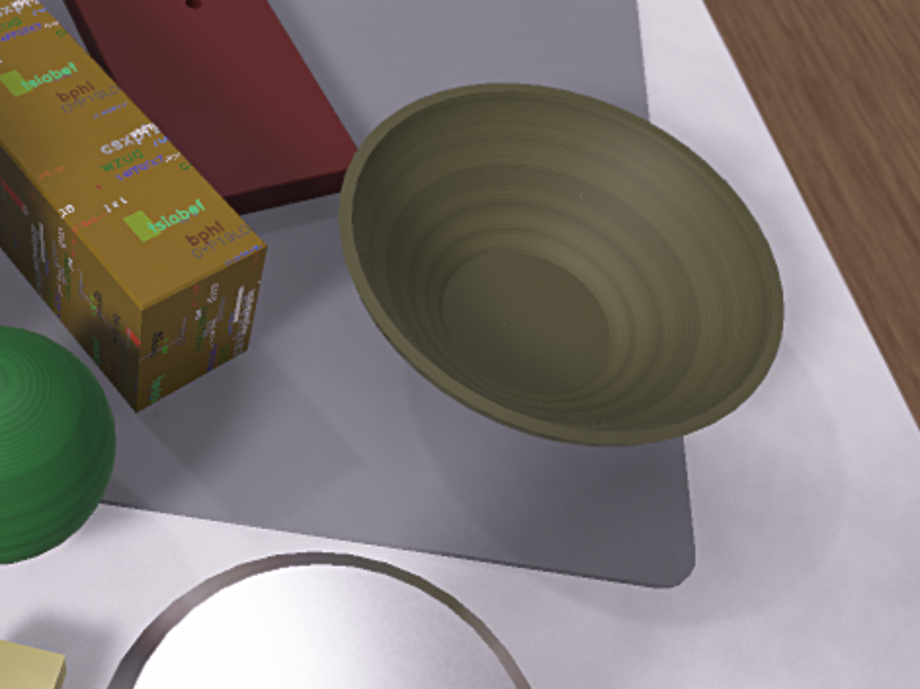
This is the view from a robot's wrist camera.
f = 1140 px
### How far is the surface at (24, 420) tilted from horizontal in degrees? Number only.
24

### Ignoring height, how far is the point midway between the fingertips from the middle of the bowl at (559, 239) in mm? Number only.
201

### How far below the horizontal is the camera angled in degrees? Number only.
51

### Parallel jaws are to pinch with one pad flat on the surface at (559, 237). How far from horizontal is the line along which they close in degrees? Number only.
52

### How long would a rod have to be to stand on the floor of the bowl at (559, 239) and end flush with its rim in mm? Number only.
37

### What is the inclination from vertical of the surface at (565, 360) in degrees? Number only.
90

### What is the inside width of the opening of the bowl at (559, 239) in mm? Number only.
126

